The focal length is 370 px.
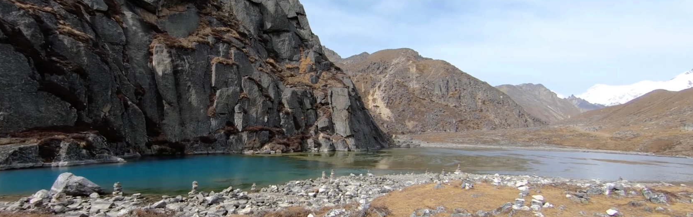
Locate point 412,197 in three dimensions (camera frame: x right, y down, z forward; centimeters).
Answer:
(315, 425, 1754)

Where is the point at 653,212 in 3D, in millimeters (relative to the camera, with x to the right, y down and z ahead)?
(11166, 3789, 13448)

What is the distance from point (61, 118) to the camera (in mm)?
41598

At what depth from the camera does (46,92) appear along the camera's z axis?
1626 inches

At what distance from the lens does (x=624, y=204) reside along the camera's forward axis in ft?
48.1

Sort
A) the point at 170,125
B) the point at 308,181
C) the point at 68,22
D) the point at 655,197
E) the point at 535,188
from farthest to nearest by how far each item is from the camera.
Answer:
the point at 170,125 > the point at 68,22 > the point at 308,181 > the point at 535,188 > the point at 655,197

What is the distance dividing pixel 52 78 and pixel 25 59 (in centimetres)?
336

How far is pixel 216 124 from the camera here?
64.7 meters

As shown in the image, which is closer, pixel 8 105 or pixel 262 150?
pixel 8 105

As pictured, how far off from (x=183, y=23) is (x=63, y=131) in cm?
3664

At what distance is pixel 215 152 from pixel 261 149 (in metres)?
8.31

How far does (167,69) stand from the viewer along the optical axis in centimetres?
6276

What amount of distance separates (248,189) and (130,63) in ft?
155

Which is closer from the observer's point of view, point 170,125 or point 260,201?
point 260,201

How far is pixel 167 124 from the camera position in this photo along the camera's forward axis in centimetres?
6041

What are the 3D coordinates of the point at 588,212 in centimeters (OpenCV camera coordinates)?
(904, 388, 1380)

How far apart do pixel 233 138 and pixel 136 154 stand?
1679 cm

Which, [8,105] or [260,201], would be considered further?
[8,105]

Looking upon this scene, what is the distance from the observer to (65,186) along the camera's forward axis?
1841 centimetres

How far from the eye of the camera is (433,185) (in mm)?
20440

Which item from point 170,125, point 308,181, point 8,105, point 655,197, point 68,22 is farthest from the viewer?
point 170,125

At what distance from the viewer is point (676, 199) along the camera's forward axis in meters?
15.2

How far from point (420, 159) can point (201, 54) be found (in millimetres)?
43688
